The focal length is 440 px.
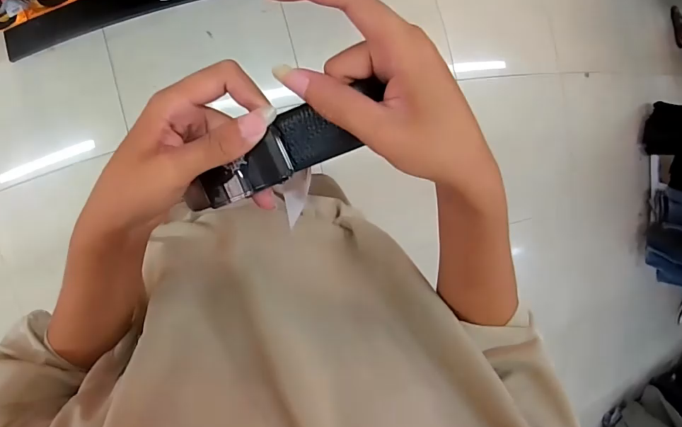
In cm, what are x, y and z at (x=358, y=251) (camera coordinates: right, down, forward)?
(2.0, 4.1, 48.8)

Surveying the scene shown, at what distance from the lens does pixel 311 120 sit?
25.3cm

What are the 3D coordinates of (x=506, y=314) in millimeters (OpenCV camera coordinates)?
(151, 83, 363)

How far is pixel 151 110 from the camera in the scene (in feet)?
0.754

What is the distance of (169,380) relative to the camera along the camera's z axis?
0.237 meters

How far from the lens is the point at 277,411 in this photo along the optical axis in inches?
9.50

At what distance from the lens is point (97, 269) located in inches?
9.85

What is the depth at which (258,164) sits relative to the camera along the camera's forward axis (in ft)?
0.870

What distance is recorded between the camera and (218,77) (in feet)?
0.758

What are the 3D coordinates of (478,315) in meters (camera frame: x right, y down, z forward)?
(0.122, 0.082, 0.358)

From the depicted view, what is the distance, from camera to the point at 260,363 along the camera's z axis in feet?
0.922

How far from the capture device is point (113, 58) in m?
1.214
